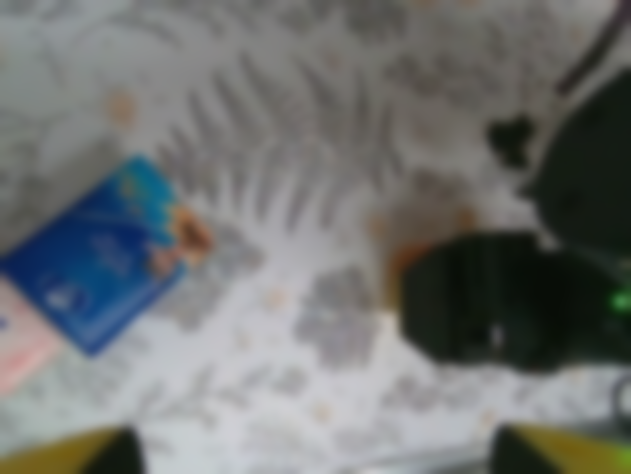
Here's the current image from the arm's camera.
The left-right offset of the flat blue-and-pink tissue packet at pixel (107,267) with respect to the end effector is 85 mm to the left.
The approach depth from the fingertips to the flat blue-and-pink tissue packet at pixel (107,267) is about 113 mm.
